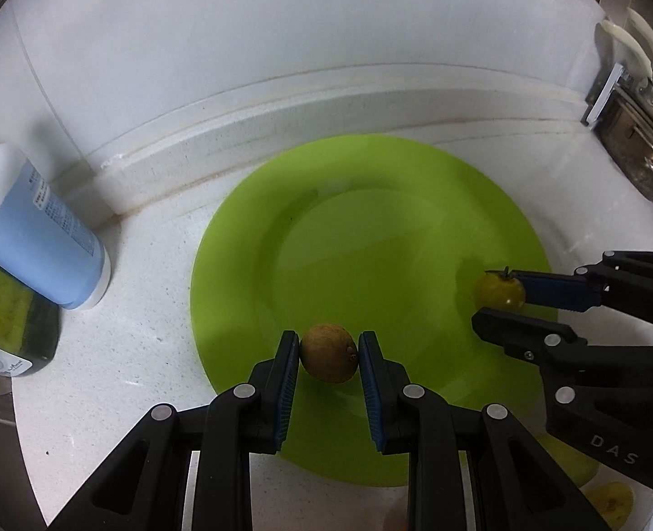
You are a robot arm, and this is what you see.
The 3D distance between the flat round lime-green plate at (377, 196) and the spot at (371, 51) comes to 12.2 centimetres.
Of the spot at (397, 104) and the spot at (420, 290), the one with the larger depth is the spot at (397, 104).
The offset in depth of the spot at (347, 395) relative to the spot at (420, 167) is -6.0 centimetres.
